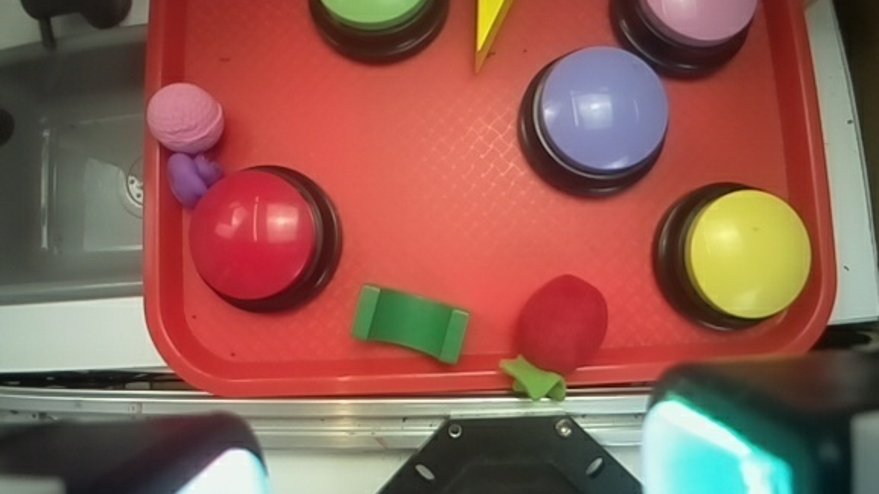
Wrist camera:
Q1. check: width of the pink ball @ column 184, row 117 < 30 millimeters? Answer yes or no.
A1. No

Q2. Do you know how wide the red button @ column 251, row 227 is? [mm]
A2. 72 millimeters

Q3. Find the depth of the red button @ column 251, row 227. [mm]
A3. 268 millimeters

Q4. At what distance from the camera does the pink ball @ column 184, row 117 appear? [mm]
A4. 277 millimeters

